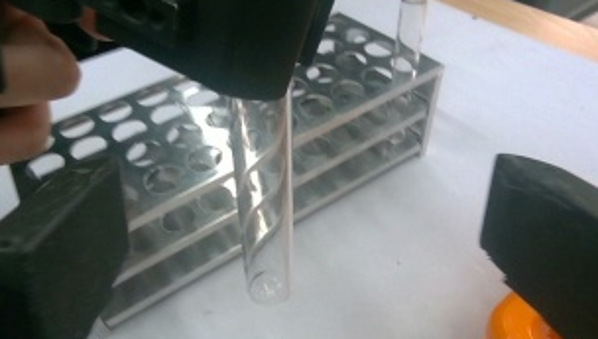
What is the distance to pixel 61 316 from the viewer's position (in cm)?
6.9

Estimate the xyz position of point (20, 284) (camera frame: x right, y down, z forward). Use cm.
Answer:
(-4.2, 1.7, 6.1)

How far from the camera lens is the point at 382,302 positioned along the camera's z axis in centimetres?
23.3

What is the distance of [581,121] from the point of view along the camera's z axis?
33.5 cm

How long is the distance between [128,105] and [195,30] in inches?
7.69

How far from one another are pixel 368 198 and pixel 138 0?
0.23m

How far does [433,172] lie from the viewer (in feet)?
0.99

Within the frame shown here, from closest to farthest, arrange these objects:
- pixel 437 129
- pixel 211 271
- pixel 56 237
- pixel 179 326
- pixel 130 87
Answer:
pixel 56 237, pixel 179 326, pixel 211 271, pixel 437 129, pixel 130 87

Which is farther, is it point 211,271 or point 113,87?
point 113,87

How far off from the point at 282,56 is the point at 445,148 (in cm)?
26.8

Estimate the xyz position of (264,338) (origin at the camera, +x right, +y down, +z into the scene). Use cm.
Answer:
(-1.8, 8.8, 22.0)

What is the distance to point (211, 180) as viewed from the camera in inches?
8.08

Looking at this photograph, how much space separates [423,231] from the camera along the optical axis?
0.27m

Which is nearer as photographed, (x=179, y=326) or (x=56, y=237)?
(x=56, y=237)

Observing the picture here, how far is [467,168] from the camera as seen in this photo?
30.4 cm

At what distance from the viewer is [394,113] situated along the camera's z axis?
0.28m

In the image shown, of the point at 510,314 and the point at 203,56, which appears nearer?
the point at 203,56

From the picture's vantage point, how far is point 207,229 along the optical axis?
0.22 metres

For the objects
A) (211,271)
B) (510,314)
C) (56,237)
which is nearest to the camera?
(56,237)

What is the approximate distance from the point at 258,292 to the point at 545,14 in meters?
0.52

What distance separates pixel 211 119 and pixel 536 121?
25.0 centimetres

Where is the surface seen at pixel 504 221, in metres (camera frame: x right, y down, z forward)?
(0.042, 0.011, 0.089)

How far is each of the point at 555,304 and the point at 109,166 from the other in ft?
0.30
